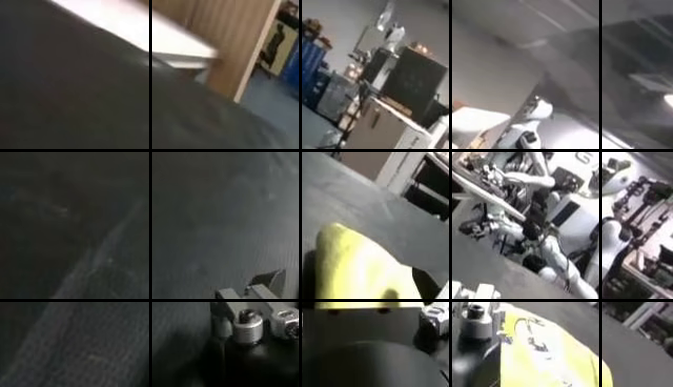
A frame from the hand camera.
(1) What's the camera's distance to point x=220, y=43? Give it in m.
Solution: 1.099 m.
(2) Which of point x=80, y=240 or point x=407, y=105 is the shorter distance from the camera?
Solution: Point x=80, y=240.
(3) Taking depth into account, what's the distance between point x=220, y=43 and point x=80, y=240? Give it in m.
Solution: 1.077 m.
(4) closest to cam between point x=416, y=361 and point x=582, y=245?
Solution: Point x=416, y=361.
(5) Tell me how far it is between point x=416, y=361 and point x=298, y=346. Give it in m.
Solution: 0.048 m.
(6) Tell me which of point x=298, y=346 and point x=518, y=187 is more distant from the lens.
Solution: Point x=518, y=187.
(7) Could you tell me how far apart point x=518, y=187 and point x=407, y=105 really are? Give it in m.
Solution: 1.271 m.
